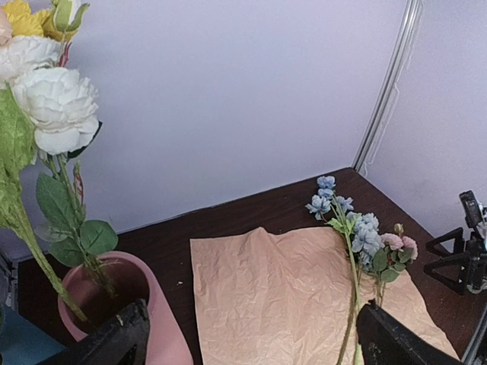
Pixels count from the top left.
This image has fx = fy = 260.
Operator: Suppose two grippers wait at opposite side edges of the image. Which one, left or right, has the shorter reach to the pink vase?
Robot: left
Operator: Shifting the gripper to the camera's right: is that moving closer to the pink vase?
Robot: no
